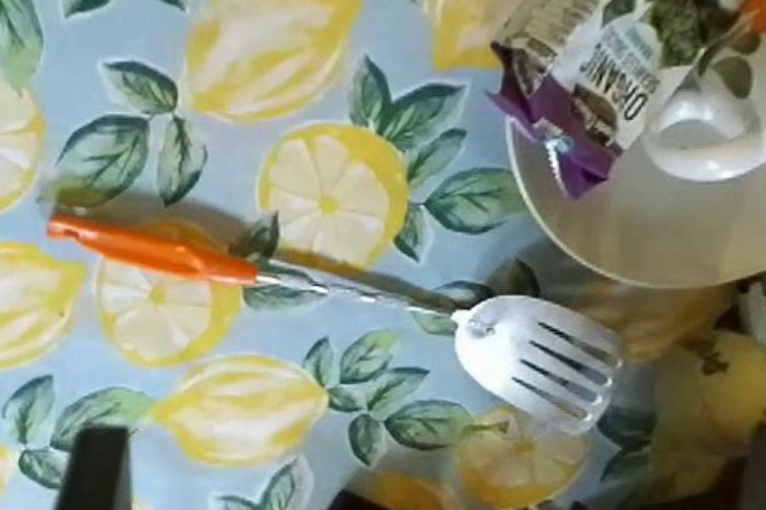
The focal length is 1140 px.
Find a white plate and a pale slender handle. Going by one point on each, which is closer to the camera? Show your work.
White plate: pixel (667, 232), depth ≈ 58.2 cm
Pale slender handle: pixel (701, 162), depth ≈ 49.1 cm
Compare the depths: 49.1 < 58.2
Answer: pale slender handle
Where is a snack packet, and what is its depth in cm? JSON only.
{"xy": [632, 2], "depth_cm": 46.9}
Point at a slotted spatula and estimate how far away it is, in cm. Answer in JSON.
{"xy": [536, 352], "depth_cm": 60.5}
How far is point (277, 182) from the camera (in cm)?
55.4
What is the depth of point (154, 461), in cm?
61.4
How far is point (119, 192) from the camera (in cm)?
54.3
